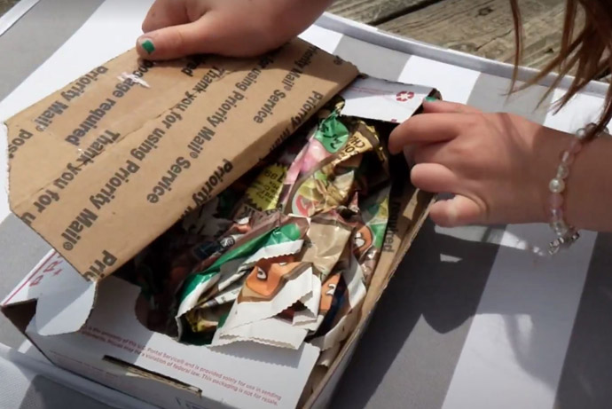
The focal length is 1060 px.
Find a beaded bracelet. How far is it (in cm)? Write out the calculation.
Pixel: (559, 189)
Opposite edges: (553, 254), (578, 129)
Apparent span = sqrt((578 - 553)**2 + (254 - 129)**2) = 127 px
Physical span ~ 6.7 cm
Depth = focal length * physical span / apparent span = 1060 * 6.7 / 127 = 55.9 cm
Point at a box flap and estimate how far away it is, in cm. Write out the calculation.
Pixel: (153, 144)
Opposite edges: (12, 210), (342, 61)
Apparent span = sqrt((342 - 12)**2 + (210 - 61)**2) = 362 px
Physical span ~ 18.2 cm
Depth = focal length * physical span / apparent span = 1060 * 18.2 / 362 = 53.3 cm
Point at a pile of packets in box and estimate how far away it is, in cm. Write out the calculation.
Pixel: (277, 244)
Opposite edges: (162, 332), (388, 156)
Apparent span = sqrt((388 - 162)**2 + (332 - 156)**2) = 286 px
Physical span ~ 14.8 cm
Depth = focal length * physical span / apparent span = 1060 * 14.8 / 286 = 54.9 cm
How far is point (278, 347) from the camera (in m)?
0.504
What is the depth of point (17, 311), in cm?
52.0
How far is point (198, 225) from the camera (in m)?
0.563
